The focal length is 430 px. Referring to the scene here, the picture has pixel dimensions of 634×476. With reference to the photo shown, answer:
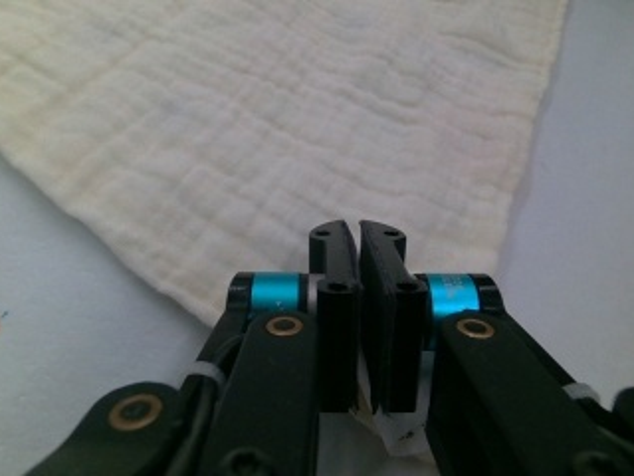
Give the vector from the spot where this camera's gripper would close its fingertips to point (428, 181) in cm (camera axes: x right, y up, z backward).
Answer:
(2.8, 2.6, -2.5)

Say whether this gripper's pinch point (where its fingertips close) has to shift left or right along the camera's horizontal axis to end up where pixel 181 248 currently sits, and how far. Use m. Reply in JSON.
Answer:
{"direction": "left", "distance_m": 0.045}

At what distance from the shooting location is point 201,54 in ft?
0.502

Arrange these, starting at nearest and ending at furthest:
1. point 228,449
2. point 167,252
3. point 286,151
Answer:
point 228,449, point 167,252, point 286,151

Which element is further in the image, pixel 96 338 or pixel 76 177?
pixel 76 177

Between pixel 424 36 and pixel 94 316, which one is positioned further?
pixel 424 36

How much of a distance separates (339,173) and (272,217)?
0.027 m

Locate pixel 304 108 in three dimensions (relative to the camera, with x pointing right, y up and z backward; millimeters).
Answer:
(-4, 44, -147)

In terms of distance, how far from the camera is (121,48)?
150 mm

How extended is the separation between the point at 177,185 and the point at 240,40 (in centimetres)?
6.8

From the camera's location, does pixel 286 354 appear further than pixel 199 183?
No

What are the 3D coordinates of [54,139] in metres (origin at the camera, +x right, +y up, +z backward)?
(-0.079, 0.029, -0.127)

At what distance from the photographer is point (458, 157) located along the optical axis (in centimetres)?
14.5

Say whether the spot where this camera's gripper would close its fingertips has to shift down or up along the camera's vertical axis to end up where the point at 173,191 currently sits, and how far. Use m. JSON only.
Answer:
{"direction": "up", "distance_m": 0.021}

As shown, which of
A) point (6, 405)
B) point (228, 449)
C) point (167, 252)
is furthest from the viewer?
point (167, 252)

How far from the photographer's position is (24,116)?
0.130 m

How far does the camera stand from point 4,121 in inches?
5.04

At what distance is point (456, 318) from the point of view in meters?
0.071

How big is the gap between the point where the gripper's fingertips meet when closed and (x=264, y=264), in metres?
0.023

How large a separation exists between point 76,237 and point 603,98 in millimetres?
195

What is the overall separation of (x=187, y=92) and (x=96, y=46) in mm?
39

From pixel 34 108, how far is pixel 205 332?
9.1cm

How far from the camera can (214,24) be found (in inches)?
6.38

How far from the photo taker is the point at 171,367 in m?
0.101

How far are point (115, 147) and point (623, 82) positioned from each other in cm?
19.7

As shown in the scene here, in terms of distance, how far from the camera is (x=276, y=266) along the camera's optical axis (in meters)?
0.117

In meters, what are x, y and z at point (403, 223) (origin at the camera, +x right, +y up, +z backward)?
(0.026, 0.004, -0.129)
